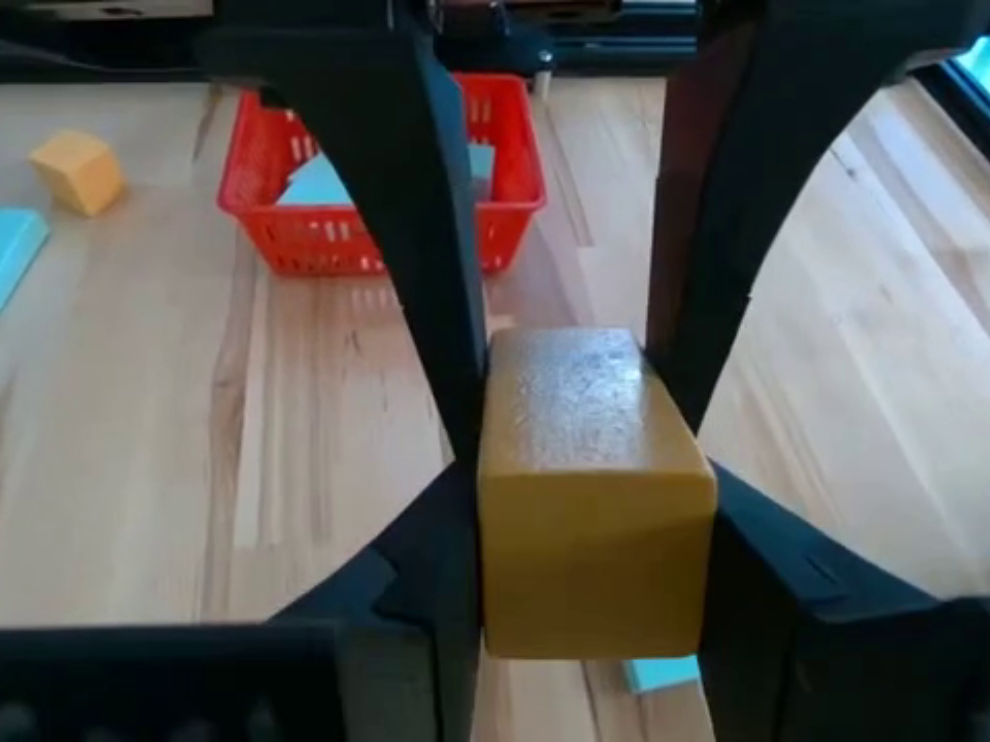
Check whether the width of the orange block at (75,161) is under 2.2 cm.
no
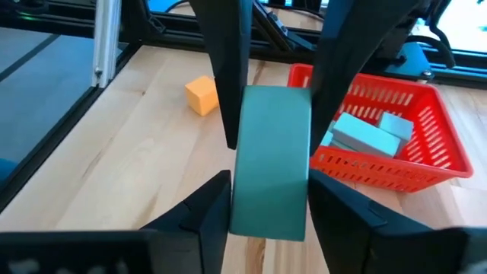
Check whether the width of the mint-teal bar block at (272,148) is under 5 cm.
yes
